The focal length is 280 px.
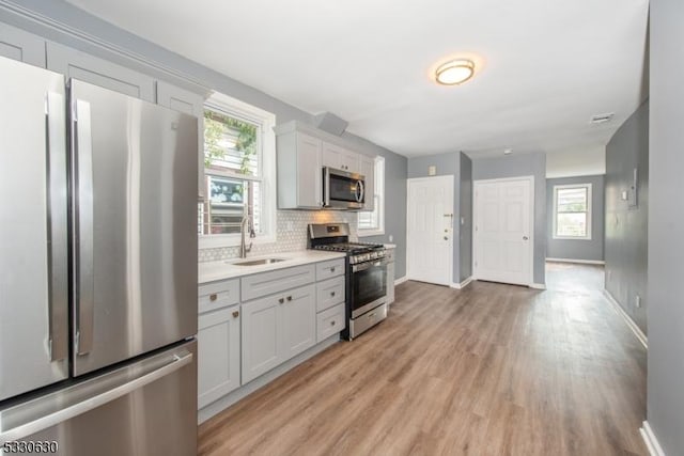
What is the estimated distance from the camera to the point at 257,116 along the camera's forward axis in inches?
114

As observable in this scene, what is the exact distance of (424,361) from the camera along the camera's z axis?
2.56 meters

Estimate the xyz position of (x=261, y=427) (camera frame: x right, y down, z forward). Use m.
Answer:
(-0.51, 1.27, 1.76)

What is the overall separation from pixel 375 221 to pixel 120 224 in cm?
408

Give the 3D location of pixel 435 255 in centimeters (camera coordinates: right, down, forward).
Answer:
(184, 55, 546)

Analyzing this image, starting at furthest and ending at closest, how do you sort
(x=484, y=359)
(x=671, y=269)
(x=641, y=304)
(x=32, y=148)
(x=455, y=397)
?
(x=641, y=304) > (x=484, y=359) > (x=455, y=397) > (x=671, y=269) > (x=32, y=148)

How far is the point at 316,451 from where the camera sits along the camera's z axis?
1588 millimetres

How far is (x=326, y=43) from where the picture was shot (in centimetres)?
208

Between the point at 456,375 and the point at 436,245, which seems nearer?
the point at 456,375

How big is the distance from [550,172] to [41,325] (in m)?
9.50

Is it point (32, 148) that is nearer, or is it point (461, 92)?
point (32, 148)

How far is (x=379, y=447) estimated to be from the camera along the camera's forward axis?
161 cm

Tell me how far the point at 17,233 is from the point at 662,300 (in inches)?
114

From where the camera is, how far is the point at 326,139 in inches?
129

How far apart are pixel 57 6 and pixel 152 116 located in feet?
4.19

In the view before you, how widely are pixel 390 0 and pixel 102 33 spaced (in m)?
1.91

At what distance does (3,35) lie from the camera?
3.62ft

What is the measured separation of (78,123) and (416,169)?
5.43 m

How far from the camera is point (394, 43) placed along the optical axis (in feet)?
6.74

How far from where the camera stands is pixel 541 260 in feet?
17.0

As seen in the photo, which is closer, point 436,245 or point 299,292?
point 299,292

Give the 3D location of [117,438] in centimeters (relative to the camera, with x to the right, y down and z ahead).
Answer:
(-93, 87, 114)

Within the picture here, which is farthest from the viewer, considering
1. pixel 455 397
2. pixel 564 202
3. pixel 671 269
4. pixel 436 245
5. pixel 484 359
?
pixel 564 202
